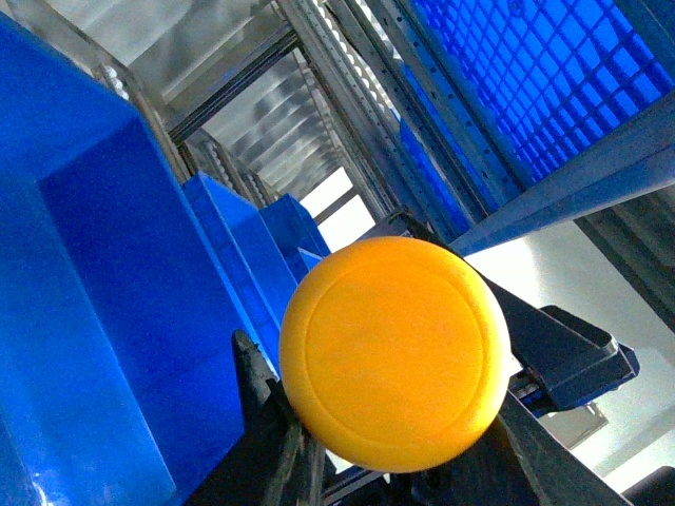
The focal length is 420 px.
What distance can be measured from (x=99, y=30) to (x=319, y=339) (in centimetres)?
97.0

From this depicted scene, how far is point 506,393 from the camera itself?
2.89 inches

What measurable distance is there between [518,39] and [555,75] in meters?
0.042

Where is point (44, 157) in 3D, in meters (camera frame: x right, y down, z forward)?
(-0.323, -0.111, 0.459)

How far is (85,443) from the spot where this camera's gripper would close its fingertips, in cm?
39.5

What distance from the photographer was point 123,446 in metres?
0.412

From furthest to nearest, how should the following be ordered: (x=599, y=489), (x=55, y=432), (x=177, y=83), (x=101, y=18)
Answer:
(x=177, y=83) > (x=101, y=18) > (x=55, y=432) > (x=599, y=489)

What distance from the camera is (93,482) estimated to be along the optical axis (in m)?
0.367

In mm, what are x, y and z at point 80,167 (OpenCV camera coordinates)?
(-297, -105, 483)

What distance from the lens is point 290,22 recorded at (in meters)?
0.917

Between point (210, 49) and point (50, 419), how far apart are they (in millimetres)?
916

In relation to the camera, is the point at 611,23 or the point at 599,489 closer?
the point at 599,489

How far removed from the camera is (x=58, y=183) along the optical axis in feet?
1.582

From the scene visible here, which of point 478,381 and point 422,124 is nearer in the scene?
point 478,381

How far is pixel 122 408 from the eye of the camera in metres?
0.436

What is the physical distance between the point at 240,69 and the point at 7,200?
25.50 inches

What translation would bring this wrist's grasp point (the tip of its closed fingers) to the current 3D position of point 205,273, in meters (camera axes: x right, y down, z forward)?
(-0.155, -0.004, 0.363)

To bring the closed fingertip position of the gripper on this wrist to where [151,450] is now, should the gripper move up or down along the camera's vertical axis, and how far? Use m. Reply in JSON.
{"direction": "down", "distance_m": 0.180}

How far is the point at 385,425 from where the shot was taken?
0.066 meters

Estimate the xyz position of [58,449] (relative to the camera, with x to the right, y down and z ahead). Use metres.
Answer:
(-0.237, 0.163, 0.354)

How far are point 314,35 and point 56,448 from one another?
2.819 feet

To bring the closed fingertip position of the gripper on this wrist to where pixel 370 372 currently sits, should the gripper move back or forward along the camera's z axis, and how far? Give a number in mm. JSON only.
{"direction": "back", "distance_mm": 35}

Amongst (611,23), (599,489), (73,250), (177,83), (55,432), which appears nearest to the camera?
(599,489)

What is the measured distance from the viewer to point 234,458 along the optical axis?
63mm

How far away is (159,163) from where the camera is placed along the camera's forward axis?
1.569ft

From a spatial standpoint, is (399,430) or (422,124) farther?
(422,124)
